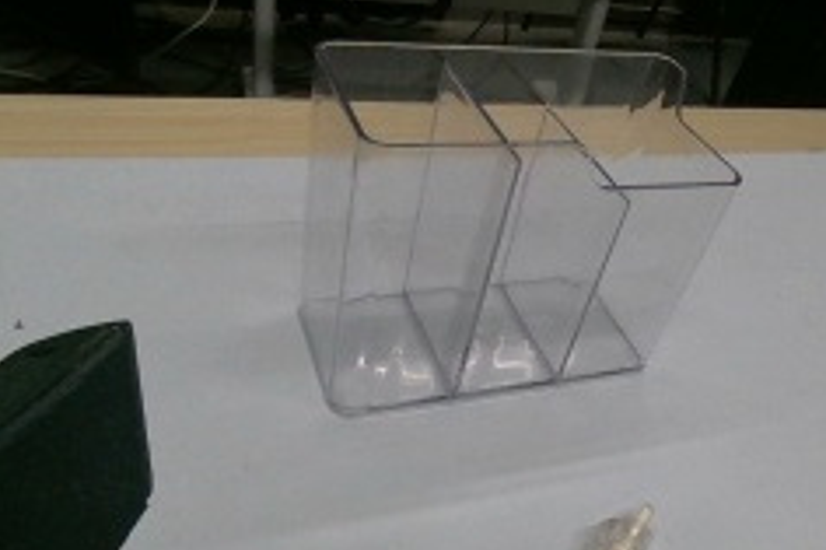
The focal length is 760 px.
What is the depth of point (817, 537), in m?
0.254
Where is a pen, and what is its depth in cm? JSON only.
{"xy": [621, 537], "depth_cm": 23.2}
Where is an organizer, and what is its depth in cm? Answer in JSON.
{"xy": [523, 190], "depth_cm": 21.1}
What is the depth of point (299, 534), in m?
0.221
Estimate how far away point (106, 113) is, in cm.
39.9
